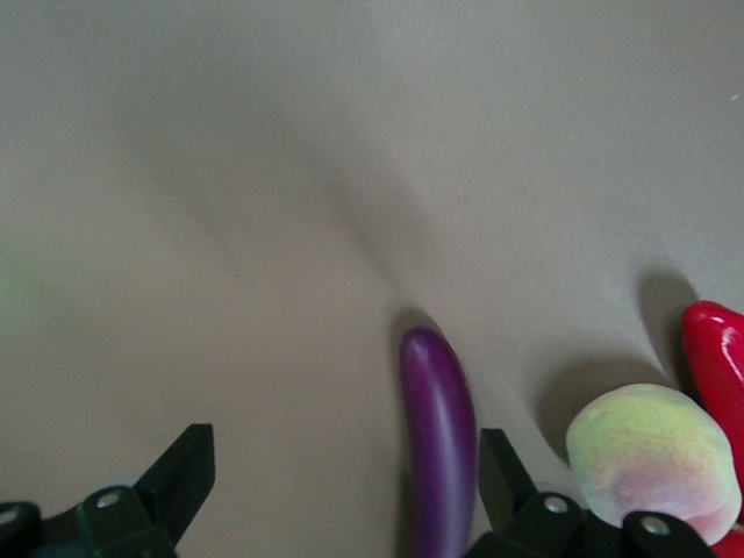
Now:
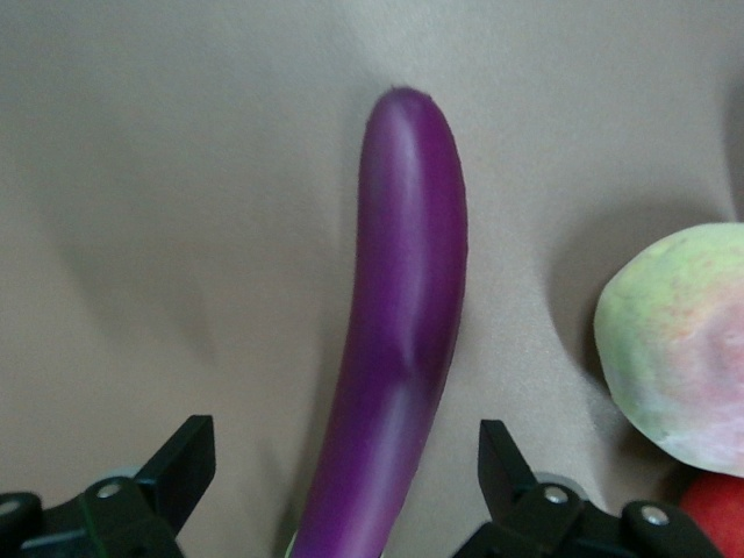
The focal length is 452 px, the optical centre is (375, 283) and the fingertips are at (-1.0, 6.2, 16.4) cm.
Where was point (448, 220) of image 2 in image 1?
[460, 412]
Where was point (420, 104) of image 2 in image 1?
[428, 336]
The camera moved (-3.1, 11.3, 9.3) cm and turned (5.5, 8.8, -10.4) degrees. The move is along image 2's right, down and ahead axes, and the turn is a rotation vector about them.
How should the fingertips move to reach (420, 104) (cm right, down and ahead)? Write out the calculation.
In image 1: (428, 336)
Lens distortion: small
Without the rotation = (428, 336) rotated by (-5.5, -8.8, 10.4) degrees = (344, 383)
Parallax in y = 383 - 104 = 279 px
Pixels from centre = 383 - 283 = 100 px
Depth = (focal length * move down - pixels from centre * move ahead) / parallax = (452 * 11.3 - 100 * 9.3) / 279 = (5107.6 - 930) / 279 = 4177.6 / 279 = 15.0 cm
Right of the camera = (x - centre x) * depth / focal length = (420 - 375) * 15.0 / 452 = 1.5 cm
Down from the camera = (y - centre y) * depth / focal length = (104 - 283) * 15.0 / 452 = -5.9 cm
Offset = (right, down, depth) - fingertips = (1.5, -5.9, 15.0) - (-1.0, 6.2, 16.4) = (2.5, -12.1, -1.4) cm
Between the fingers? no
